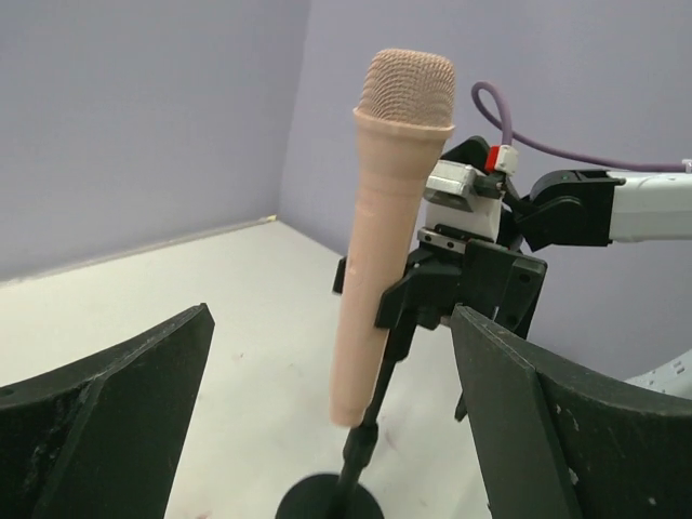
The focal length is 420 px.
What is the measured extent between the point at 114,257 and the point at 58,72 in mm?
300

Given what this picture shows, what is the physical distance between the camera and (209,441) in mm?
464

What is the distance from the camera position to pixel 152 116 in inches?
27.42

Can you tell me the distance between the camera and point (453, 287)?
0.928ft

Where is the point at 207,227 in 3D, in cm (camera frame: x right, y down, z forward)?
(-30.3, -7.9, 90.4)

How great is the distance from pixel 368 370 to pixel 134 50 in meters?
0.624

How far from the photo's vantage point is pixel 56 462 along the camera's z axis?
0.234 ft

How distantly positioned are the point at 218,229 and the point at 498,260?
0.726 metres

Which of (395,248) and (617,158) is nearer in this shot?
(395,248)

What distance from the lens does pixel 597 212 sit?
341mm

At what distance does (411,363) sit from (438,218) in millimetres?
383

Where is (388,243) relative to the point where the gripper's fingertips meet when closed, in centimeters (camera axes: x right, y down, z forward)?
(2.7, -3.0, 7.6)

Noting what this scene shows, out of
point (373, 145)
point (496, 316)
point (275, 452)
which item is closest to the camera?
point (373, 145)

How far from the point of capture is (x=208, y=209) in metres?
0.881

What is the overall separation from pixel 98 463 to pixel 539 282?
28.1 centimetres

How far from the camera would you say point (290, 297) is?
0.749m

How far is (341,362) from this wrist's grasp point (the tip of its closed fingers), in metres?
0.123

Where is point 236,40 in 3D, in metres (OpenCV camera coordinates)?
(-0.203, -0.403, 0.756)

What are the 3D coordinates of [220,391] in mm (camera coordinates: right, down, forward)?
(-161, 160, 529)

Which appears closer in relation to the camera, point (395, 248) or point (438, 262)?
point (395, 248)

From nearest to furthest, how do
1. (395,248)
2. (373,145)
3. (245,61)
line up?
(373,145) → (395,248) → (245,61)

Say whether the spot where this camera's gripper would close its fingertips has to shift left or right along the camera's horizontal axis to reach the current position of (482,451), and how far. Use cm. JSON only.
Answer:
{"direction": "right", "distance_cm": 4.4}

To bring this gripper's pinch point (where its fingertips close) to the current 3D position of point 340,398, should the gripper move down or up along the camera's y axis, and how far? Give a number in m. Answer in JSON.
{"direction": "down", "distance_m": 0.069}

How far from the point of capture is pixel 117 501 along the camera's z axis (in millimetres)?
90

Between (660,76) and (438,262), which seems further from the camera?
(660,76)

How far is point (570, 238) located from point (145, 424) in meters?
0.350

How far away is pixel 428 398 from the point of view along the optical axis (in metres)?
0.605
